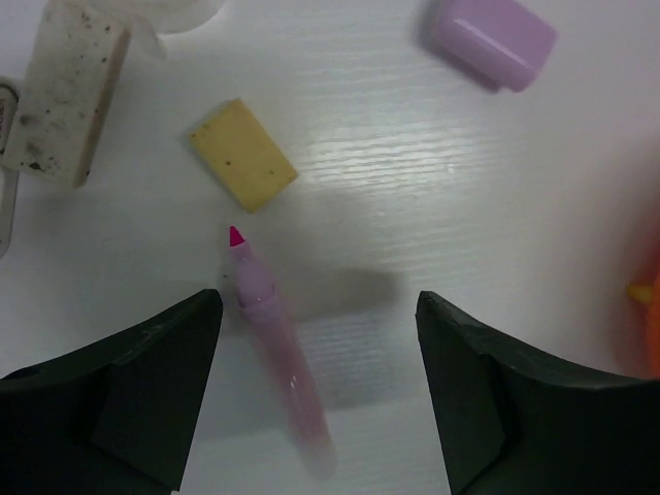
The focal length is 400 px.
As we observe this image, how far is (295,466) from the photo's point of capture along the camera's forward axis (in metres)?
0.178

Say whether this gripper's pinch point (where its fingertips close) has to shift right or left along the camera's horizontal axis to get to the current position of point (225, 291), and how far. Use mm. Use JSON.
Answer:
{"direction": "left", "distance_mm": 35}

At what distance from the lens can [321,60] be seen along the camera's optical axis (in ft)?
0.460

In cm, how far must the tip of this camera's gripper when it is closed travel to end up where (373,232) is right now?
3.4

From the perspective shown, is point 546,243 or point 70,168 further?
point 546,243

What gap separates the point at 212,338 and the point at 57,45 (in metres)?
0.102

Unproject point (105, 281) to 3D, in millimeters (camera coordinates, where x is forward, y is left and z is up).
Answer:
(145, 83, -10)

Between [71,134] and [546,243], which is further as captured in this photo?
[546,243]

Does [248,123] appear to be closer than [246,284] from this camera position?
Yes

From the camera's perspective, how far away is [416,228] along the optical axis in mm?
161

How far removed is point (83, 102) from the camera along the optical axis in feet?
0.401

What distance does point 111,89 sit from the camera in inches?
5.08

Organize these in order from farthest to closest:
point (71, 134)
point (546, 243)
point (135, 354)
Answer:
point (546, 243), point (71, 134), point (135, 354)

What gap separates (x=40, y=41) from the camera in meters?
0.117

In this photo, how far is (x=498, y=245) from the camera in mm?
169

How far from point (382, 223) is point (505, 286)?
0.064 meters

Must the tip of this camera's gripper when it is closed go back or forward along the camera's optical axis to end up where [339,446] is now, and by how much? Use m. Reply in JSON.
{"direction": "forward", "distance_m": 0.030}

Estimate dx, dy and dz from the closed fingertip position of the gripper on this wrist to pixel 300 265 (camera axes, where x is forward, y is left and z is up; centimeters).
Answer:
(0.7, 0.7, 1.1)

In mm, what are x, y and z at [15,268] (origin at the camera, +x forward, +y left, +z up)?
(139, 111, -6)

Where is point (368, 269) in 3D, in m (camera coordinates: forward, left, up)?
(0.162, -0.014, -0.007)

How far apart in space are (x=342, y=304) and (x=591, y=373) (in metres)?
0.101

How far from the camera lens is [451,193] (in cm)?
16.0

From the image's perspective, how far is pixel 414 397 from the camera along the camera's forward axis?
18.0cm

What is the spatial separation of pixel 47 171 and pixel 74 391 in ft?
0.292

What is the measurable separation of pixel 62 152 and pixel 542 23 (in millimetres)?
162

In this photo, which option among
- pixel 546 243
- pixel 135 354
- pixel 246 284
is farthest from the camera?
pixel 546 243

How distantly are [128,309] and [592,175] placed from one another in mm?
195
